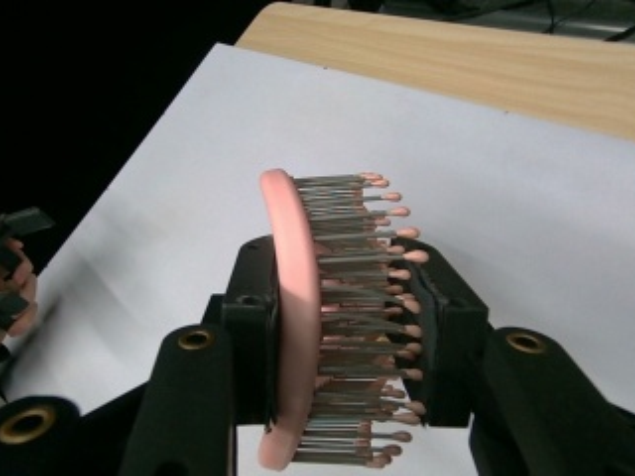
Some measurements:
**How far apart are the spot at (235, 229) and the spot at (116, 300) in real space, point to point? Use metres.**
0.160

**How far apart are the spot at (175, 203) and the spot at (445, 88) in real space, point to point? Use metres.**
0.304

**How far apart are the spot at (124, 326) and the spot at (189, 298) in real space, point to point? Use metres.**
0.085

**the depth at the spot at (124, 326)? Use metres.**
0.433

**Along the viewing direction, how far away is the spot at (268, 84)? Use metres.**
0.490

